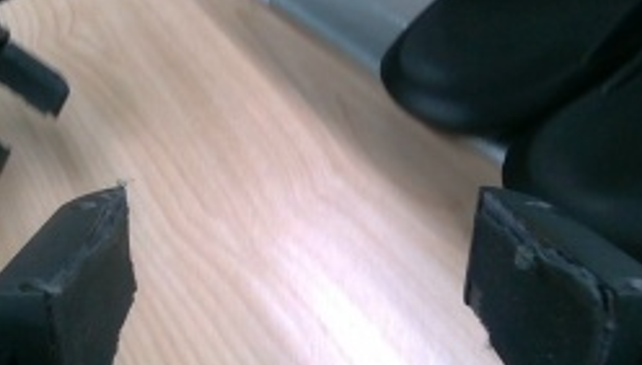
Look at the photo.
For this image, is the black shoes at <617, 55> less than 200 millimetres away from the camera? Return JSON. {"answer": false}
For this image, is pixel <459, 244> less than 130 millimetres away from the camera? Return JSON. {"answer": false}
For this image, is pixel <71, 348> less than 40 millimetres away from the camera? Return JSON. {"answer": false}
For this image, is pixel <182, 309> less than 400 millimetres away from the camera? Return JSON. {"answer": true}
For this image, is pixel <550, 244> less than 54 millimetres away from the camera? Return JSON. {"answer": false}
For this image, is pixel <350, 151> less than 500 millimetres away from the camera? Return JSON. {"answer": true}
